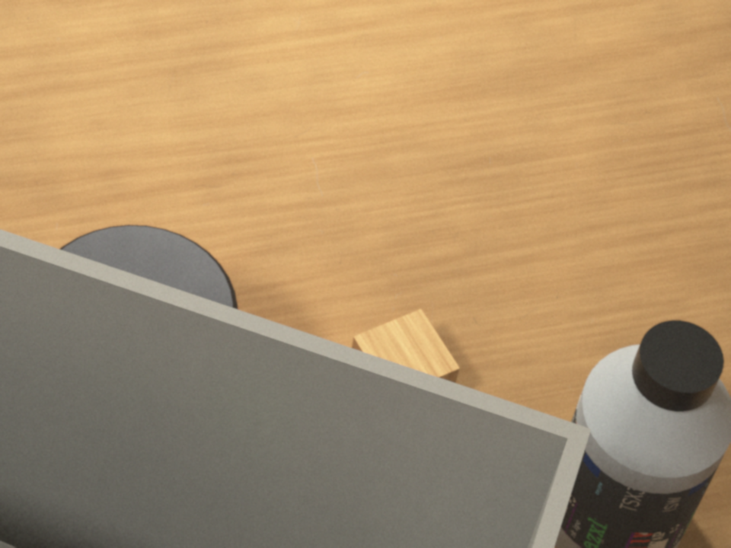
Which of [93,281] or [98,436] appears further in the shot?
[98,436]

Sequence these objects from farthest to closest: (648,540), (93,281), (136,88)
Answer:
(136,88) → (648,540) → (93,281)

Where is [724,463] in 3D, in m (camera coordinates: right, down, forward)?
(0.147, 0.078, 0.805)

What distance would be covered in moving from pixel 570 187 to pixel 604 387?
0.19m

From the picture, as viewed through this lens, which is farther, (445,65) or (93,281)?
(445,65)

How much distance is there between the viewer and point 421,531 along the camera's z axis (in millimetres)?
618

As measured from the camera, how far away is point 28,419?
0.65 m

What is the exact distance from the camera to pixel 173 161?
2.839 feet

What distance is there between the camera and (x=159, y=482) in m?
0.65

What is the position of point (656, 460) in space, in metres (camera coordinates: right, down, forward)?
(0.104, 0.066, 0.700)

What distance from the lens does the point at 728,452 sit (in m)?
0.81

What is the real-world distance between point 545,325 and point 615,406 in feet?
0.45

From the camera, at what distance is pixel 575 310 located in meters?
0.84

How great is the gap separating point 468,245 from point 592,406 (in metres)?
0.16

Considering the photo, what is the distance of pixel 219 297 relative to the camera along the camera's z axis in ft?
2.34

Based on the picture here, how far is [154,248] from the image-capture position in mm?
722

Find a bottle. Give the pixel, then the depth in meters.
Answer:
(649,440), 0.697 meters

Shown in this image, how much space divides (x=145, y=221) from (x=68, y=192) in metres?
0.04
